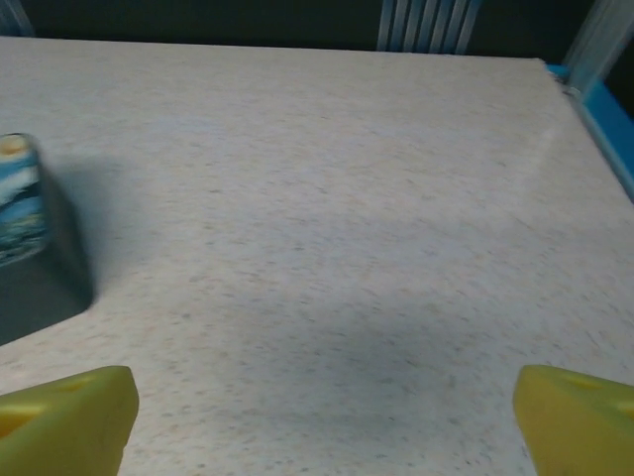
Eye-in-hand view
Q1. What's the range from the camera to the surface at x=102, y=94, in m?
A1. about 0.456 m

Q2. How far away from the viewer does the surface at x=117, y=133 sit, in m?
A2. about 0.412 m

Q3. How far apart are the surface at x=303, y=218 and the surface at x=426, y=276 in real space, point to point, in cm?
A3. about 11.5 cm

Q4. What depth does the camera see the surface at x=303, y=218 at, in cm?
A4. about 34.4 cm

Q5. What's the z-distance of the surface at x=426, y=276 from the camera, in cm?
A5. about 31.0 cm

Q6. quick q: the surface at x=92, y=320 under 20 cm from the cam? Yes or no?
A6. no

